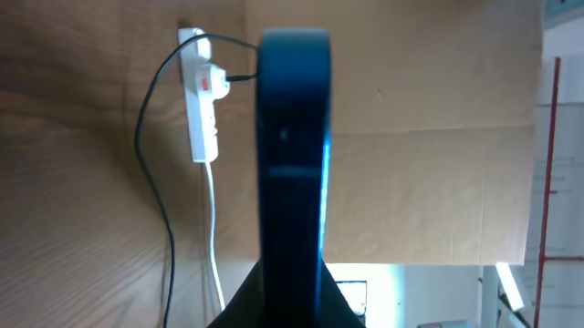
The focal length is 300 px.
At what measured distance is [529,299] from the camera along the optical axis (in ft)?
10.006

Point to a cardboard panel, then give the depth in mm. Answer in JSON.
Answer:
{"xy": [429, 137], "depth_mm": 828}

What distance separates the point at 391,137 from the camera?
843 mm

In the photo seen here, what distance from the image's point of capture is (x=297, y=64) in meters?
0.048

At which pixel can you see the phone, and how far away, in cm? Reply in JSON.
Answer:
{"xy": [292, 137], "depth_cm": 4.9}

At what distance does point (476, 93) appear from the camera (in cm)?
79.2

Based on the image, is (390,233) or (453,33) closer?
(453,33)

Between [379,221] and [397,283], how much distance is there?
114.11 inches

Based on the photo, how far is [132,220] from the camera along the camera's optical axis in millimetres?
322

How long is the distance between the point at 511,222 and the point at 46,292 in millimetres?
1009

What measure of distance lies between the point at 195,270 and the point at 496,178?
81.1 cm

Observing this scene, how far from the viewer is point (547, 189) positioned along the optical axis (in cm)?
286.5

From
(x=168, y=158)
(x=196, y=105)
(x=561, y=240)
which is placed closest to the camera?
(x=168, y=158)

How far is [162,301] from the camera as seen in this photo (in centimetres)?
37.6

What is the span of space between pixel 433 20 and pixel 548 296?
3611 millimetres

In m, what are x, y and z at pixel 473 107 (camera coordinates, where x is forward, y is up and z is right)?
(0.799, 0.156, 0.486)

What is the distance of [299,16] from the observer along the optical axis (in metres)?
0.827

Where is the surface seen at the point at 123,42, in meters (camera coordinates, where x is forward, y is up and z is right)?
(0.318, 0.132, -0.185)

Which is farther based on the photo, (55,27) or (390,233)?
(390,233)
